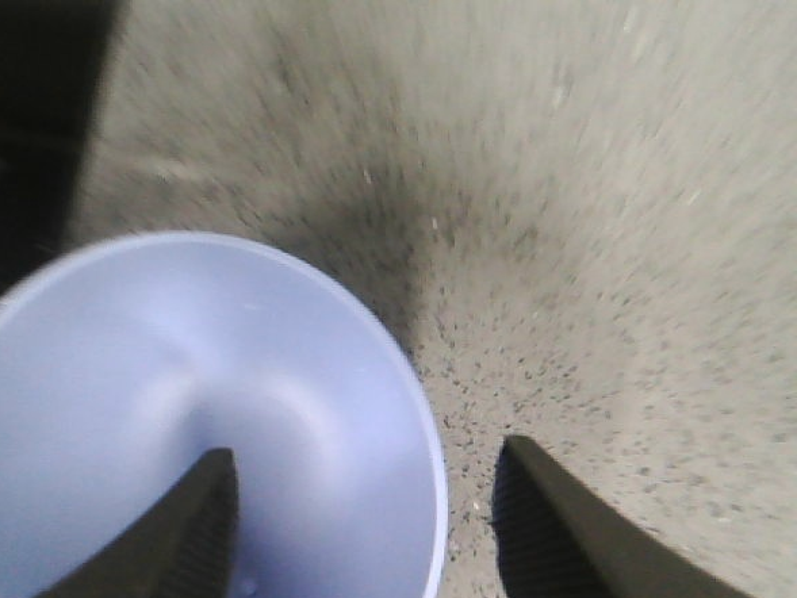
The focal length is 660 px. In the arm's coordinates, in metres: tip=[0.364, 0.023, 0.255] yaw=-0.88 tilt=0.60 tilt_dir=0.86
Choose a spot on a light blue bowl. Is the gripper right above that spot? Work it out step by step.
Light blue bowl: at (152, 351)
Going straight down, the gripper lands at: (404, 479)
Error right in the image: about -0.088 m
Error up in the image: about 0.046 m
Image right, in the arm's axes = (cos(yaw), sin(yaw)) = (cos(-0.88), sin(-0.88)) = (0.637, -0.771)
Image up, in the arm's axes = (-sin(yaw), cos(yaw)) = (0.771, 0.637)
Move = error right * image right + error up * image up = -0.088 * (0.637, -0.771) + 0.046 * (0.771, 0.637) = (-0.021, 0.097) m
Goal = tip + move = (0.364, 0.023) + (-0.021, 0.097) = (0.343, 0.120) m
Length of the move = sqrt((-0.021)^2 + 0.097^2) = 0.099 m
Lined up (within 0.02 m)? 0.099 >= 0.02, so no
